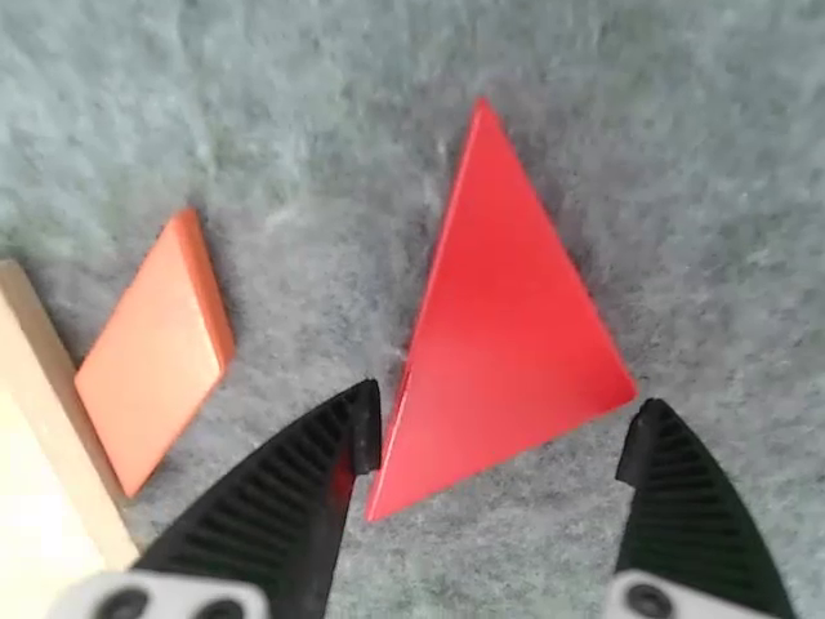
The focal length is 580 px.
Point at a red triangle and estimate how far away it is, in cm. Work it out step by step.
Position in the image: (513, 361)
Edge pixels: (420, 308), (623, 363)
Size in pixels = sqrt((623 - 420)**2 + (363 - 308)**2) = 210 px
Physical size ~ 4.3 cm
Distance = focal length * physical size / size in pixels = 580 * 4.3 / 210 = 11.9 cm
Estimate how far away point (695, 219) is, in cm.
11.5
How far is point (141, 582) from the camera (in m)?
0.07
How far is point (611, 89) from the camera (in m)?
0.11
